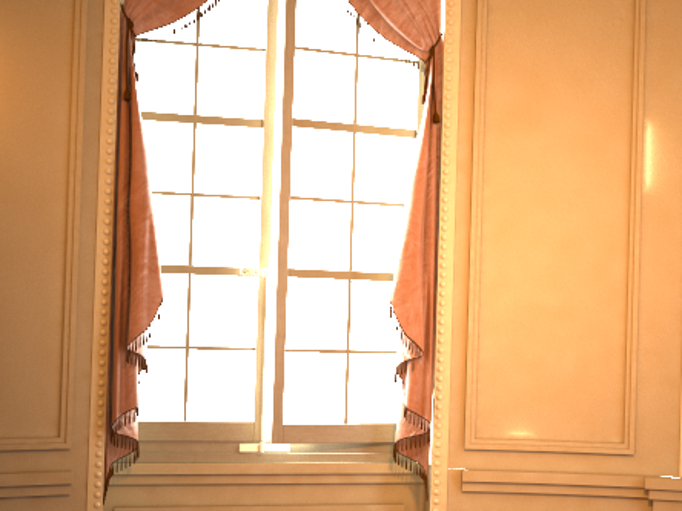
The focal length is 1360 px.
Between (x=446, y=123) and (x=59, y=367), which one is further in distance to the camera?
(x=446, y=123)

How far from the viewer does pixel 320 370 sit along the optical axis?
18.7 ft

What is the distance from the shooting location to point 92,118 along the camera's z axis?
5.35 m

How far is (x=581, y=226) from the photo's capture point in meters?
5.56

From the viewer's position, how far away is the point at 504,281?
5595 millimetres

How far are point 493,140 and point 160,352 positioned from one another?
162 centimetres

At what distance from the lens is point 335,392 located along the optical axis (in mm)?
5713

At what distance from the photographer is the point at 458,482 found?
18.3 ft

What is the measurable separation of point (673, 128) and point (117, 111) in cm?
222

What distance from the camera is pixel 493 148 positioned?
5627mm

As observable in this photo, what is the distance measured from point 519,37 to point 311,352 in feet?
5.15

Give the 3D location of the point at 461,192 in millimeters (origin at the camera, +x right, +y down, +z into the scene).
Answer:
(500, -261, 5624)

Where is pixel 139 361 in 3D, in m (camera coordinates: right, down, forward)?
(-0.77, 0.41, 5.31)

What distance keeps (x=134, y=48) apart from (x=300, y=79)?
69cm

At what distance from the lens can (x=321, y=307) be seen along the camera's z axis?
570 cm

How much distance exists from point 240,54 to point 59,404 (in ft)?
5.32

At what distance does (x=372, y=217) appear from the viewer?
19.0 feet

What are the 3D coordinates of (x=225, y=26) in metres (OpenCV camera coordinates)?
(-0.48, -0.95, 5.75)

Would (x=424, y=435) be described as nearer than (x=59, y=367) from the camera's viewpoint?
No

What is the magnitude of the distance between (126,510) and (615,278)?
219cm

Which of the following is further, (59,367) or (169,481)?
(169,481)
